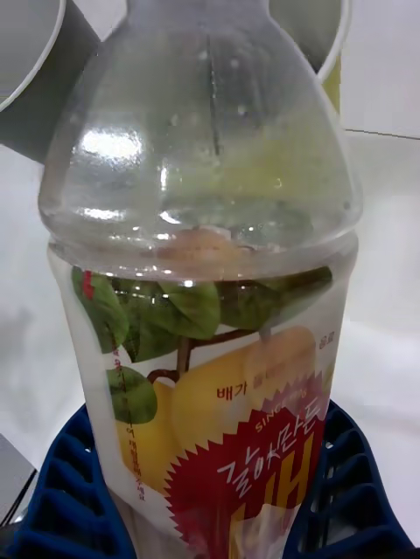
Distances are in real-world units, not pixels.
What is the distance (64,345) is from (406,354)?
46.1cm

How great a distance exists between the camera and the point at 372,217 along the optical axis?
0.41 meters

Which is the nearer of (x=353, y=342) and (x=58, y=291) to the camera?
(x=353, y=342)

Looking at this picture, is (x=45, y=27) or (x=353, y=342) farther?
(x=45, y=27)

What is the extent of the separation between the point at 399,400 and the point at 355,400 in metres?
0.04

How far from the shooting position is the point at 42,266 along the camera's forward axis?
0.60 metres

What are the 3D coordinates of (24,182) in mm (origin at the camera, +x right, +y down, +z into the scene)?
(-362, -200, 680)

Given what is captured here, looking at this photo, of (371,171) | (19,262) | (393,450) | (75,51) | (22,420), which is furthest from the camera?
(19,262)

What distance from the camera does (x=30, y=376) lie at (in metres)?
0.54

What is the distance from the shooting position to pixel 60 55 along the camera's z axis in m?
0.36

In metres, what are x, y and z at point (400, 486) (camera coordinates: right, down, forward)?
(0.181, 0.192, 0.318)

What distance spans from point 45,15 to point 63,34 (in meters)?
0.12

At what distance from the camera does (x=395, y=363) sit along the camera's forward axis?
1.136 feet

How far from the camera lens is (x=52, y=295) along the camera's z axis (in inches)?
22.43

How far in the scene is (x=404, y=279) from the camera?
1.198 ft

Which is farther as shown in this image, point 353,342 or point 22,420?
point 22,420

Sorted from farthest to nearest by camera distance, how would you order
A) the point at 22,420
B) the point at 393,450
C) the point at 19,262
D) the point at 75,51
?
the point at 19,262 → the point at 22,420 → the point at 75,51 → the point at 393,450

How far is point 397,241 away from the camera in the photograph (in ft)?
1.27

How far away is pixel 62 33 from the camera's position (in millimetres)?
358

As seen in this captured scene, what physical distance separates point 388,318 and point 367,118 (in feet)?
0.94

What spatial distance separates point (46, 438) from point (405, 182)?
590mm

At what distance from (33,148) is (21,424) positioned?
15.71 inches

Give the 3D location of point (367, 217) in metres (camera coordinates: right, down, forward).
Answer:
(0.194, -0.079, 0.413)
